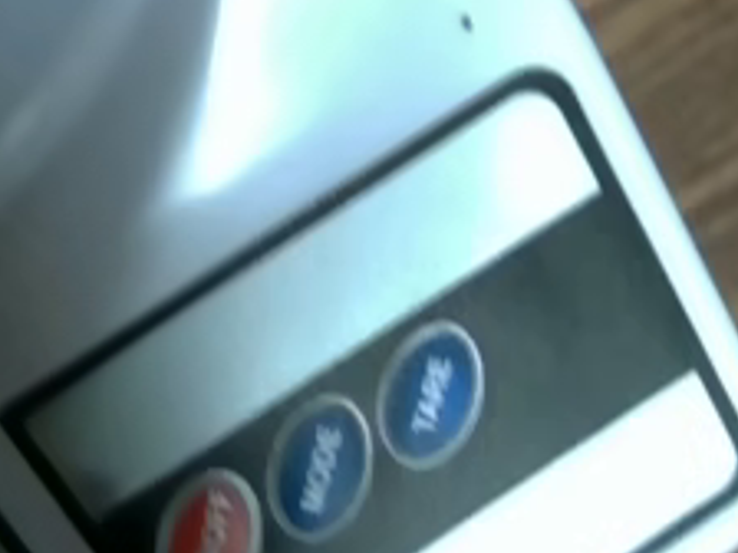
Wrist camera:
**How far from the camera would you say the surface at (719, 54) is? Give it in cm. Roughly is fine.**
approximately 14 cm

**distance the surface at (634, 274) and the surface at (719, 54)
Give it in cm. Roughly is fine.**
approximately 4 cm

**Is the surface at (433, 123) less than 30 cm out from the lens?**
yes

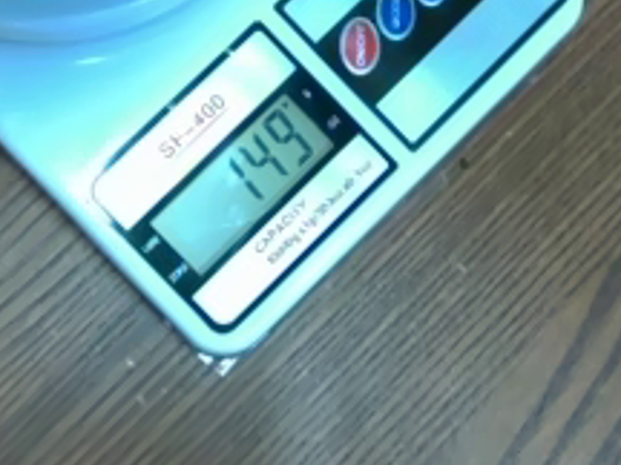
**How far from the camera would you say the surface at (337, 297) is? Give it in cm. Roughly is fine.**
approximately 27 cm

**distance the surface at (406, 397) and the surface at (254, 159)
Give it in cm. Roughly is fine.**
approximately 8 cm

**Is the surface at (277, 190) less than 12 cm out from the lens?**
no

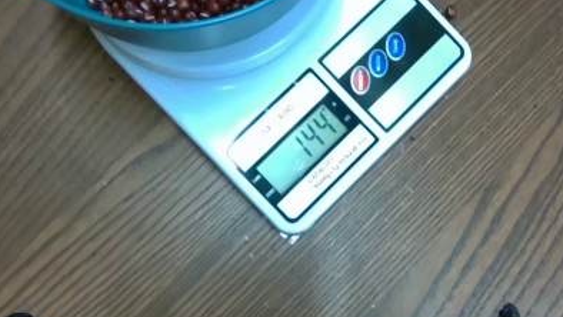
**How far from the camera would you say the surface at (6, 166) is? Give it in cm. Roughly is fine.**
approximately 27 cm

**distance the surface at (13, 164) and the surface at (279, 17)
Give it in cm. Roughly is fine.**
approximately 18 cm

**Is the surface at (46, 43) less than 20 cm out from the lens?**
no

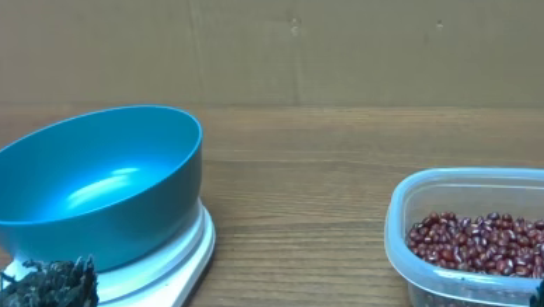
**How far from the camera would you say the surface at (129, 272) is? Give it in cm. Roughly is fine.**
approximately 33 cm

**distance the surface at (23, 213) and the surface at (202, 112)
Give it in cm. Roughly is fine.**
approximately 33 cm

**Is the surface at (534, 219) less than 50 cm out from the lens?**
yes

